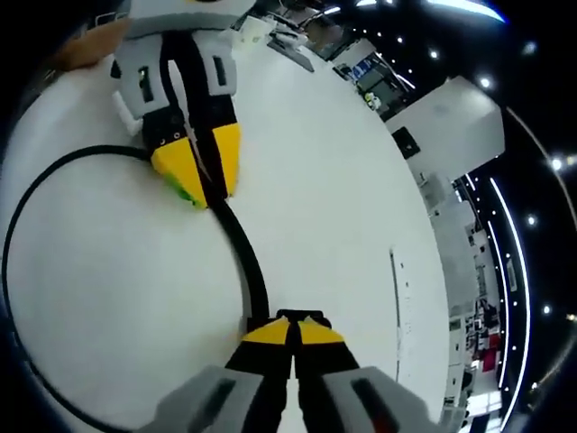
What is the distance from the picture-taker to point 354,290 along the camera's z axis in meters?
0.183

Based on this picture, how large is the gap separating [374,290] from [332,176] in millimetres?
153

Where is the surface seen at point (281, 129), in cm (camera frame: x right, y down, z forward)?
(-1.2, -12.2, 20.9)

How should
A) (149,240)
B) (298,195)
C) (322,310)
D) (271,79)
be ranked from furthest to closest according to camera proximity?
(271,79), (298,195), (322,310), (149,240)

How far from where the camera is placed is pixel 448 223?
1.601 meters

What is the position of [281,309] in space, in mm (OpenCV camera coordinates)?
(-7, 56, 124)

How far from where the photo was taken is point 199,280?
0.324ft

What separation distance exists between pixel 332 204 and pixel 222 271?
145mm

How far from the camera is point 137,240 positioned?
0.082 meters

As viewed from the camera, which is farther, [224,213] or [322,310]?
[322,310]

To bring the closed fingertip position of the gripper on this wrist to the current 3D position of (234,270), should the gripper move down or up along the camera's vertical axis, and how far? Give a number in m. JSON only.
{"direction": "up", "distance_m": 0.029}

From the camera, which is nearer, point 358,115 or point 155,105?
point 155,105

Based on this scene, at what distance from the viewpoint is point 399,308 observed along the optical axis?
0.231 metres

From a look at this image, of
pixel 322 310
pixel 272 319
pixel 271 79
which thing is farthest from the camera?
pixel 271 79

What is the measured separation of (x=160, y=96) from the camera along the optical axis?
65mm

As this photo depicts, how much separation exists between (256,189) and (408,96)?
3862mm

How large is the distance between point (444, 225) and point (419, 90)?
8.551 feet

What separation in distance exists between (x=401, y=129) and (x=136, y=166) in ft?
9.091

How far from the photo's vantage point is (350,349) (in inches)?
5.86

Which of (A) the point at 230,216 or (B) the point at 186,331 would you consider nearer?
(B) the point at 186,331

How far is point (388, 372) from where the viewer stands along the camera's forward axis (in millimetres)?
172

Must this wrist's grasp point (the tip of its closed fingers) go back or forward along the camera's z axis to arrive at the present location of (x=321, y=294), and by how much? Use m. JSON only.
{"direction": "forward", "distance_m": 0.025}

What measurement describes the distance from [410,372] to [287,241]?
1.049ft

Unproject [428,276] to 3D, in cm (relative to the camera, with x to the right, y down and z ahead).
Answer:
(37.3, 12.8, 40.7)

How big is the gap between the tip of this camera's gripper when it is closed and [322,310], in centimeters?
2.6

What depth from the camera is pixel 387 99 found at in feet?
13.025

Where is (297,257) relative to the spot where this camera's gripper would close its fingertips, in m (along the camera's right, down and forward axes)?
(-0.007, -0.033, 0.023)
